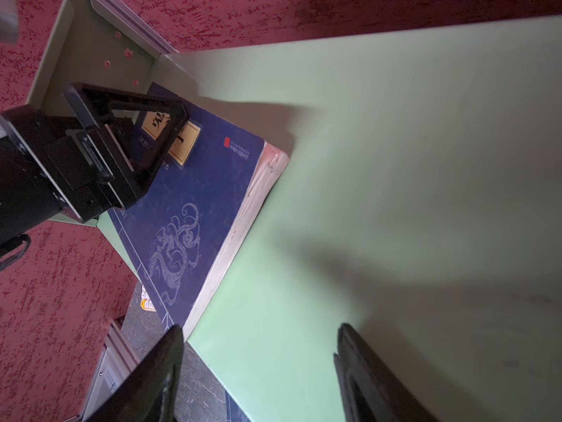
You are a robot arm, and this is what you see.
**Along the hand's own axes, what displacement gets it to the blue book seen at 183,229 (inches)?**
Relative to the gripper's fingertips, the blue book seen at 183,229 is positioned 2.0 inches left, 0.1 inches up and 3.0 inches forward.

